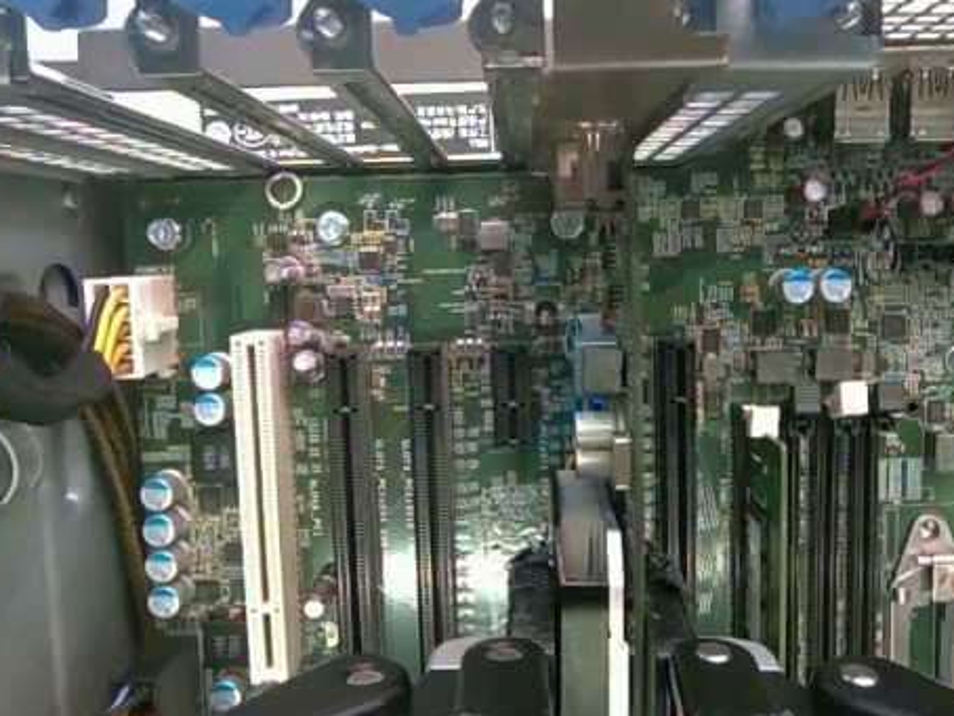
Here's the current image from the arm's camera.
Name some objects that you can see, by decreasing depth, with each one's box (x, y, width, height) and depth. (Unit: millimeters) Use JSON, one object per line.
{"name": "black expansion slot", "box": [324, 349, 58, 304], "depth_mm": 209}
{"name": "black expansion slot", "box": [651, 340, 47, 250], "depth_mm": 208}
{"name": "black expansion slot", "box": [408, 346, 50, 313], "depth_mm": 207}
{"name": "black expansion slot", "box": [488, 344, 46, 103], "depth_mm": 206}
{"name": "blue and silver capacitor", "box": [771, 269, 44, 38], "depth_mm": 204}
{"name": "blue and silver capacitor", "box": [815, 267, 40, 37], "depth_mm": 204}
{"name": "blue and silver capacitor", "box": [147, 575, 48, 44], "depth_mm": 203}
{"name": "blue and silver capacitor", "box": [145, 540, 46, 44], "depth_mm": 203}
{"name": "blue and silver capacitor", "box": [139, 468, 50, 44], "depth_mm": 202}
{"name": "blue and silver capacitor", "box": [141, 506, 48, 42], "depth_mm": 202}
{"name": "blue and silver capacitor", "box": [193, 393, 36, 35], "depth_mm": 201}
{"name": "blue and silver capacitor", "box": [189, 353, 42, 40], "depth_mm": 200}
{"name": "white expansion slot", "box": [231, 330, 72, 355], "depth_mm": 197}
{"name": "white power connector", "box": [84, 275, 95, 105], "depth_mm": 189}

